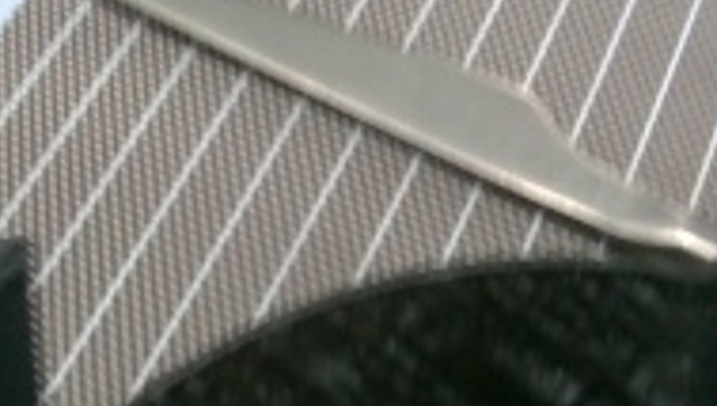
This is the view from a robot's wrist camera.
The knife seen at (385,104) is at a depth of 6.5 in.
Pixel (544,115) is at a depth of 6.7 in.
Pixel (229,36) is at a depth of 6.6 in.
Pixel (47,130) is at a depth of 6.2 in.
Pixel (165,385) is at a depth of 4.6 in.
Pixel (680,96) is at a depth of 6.9 in.
